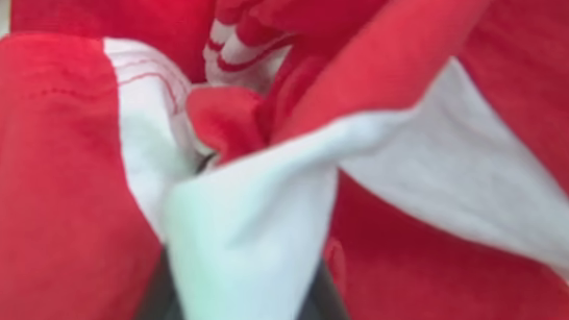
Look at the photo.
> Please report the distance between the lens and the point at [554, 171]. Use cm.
Around 11.0 centimeters.
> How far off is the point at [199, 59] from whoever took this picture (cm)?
Around 12.3 centimeters.
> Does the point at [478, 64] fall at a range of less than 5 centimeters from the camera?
Nope
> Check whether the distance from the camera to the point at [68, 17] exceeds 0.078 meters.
Yep
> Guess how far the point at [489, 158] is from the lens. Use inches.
About 4.3 inches from the camera.
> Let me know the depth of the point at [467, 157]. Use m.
Depth: 0.109 meters.
